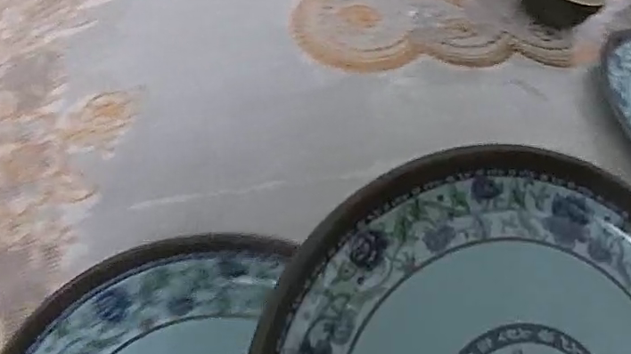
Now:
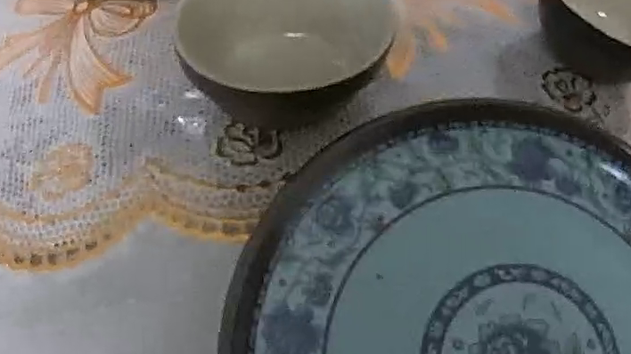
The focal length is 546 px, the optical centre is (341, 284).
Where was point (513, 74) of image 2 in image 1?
[630, 21]
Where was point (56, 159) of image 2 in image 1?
[451, 23]
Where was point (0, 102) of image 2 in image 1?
out of view
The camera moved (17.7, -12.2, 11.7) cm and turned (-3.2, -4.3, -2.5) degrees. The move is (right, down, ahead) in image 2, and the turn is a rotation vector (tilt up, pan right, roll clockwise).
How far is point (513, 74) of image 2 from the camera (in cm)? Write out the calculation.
Match in image 1: (630, 21)
Lens distortion: too large to triangulate
Estimated depth ≈ 17.0 cm
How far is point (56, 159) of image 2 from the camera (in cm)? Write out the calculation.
Match in image 1: (451, 23)
Lens distortion: too large to triangulate
Estimated depth ≈ 14.8 cm
